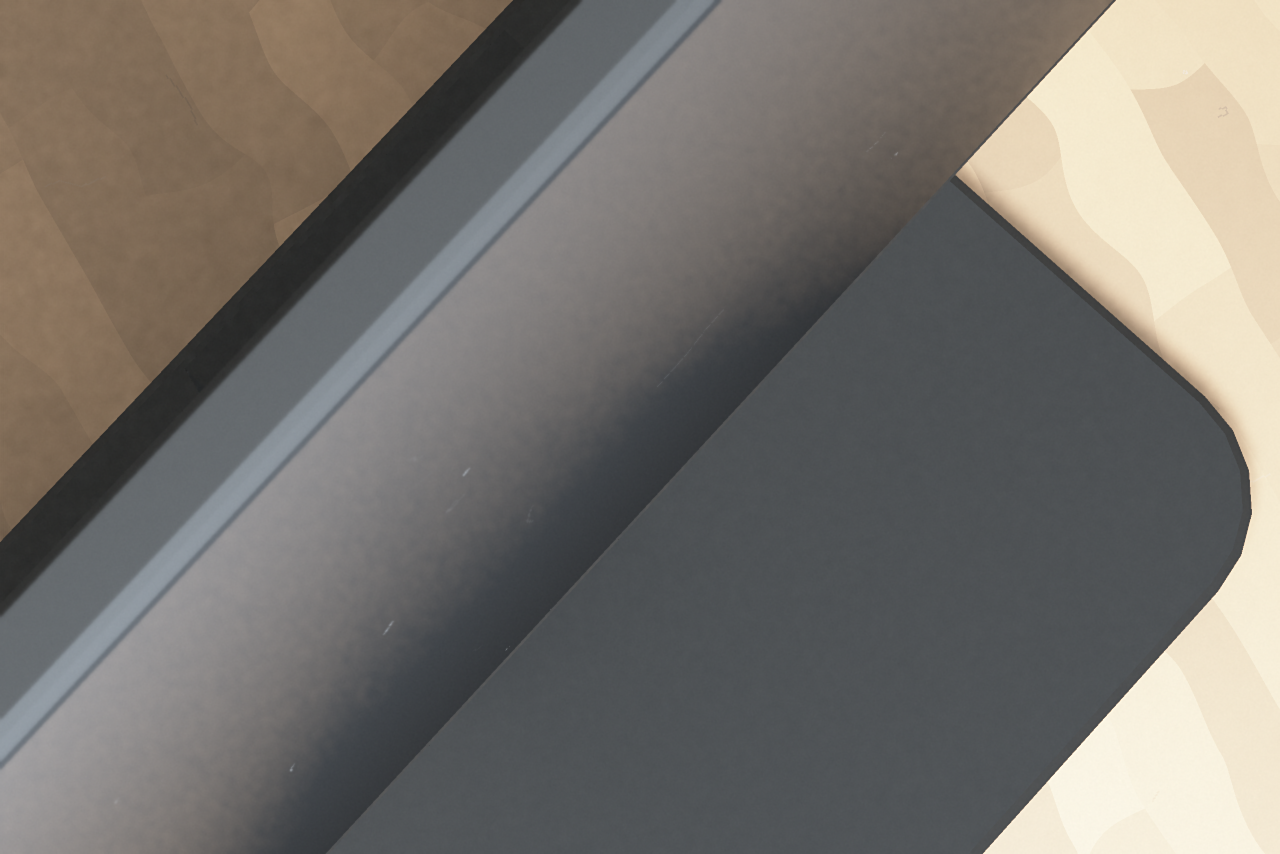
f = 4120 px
I'm wondering how far pixel (365, 383) is from pixel (451, 419). Measure in centimeters. A rough figure will do. Leave out the unit.

6

how far away is pixel (451, 419) from the camera in this shot
Measure in centimeters. A rough figure will do. Leave out the unit.

42

What depth would a depth sensor at the camera report for pixel (52, 808), in centimeters? A rough figure will do. Leave out the unit.

39

What's the range from the camera to pixel (959, 596), in centimeters? A rough figure will do. Leave out the unit.

75

